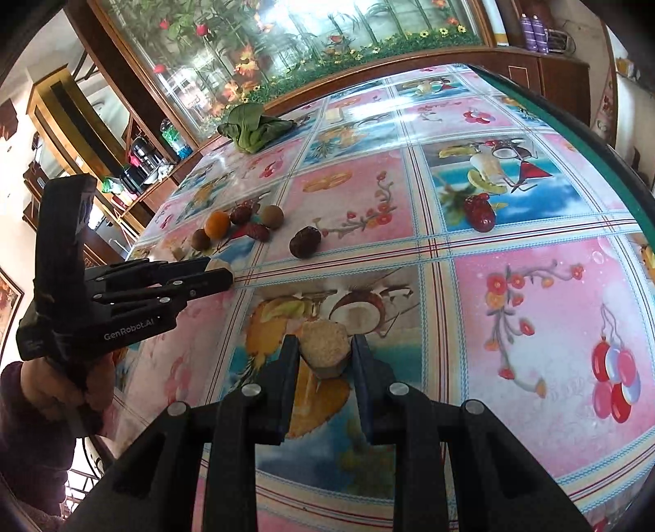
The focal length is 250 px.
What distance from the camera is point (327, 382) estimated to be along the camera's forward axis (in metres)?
0.121

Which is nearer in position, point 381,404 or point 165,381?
point 381,404

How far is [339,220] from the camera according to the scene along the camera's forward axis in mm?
196

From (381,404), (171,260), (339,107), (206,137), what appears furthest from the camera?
(206,137)

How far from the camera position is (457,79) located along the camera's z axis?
1.002 feet

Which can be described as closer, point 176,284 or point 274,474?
point 274,474

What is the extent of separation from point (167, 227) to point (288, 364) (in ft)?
1.513

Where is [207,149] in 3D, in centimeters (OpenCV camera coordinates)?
(-71.6, -77.7, 128.6)

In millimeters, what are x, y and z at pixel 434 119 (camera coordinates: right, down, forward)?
(136, -193, 244)

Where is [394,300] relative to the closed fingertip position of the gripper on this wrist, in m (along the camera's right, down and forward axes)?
(0.037, -0.023, 0.006)

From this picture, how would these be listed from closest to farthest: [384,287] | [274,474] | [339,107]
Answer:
1. [274,474]
2. [384,287]
3. [339,107]

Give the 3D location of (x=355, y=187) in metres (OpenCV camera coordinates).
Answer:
(0.028, -0.080, 0.215)

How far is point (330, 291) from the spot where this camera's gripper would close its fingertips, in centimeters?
3.9

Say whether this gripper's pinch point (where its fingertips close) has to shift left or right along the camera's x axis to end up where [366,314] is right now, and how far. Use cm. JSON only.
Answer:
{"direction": "right", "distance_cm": 2.2}

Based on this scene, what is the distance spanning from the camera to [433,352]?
10.8 cm

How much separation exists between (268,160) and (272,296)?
283mm

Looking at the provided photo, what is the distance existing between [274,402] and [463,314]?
9.6 cm

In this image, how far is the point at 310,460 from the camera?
0.318 ft

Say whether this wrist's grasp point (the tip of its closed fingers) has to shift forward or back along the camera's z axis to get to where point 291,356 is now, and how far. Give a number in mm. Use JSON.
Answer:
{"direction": "back", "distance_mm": 32}

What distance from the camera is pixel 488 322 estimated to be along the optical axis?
103mm

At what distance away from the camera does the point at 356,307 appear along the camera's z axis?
14.2 centimetres

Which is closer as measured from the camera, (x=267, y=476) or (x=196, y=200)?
(x=267, y=476)

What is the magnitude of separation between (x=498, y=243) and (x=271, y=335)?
0.153 meters

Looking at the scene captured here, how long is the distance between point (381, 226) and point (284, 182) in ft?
0.519

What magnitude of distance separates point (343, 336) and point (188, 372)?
13.6cm

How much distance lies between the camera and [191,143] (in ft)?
4.110

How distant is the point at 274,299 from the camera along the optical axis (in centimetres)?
17.4
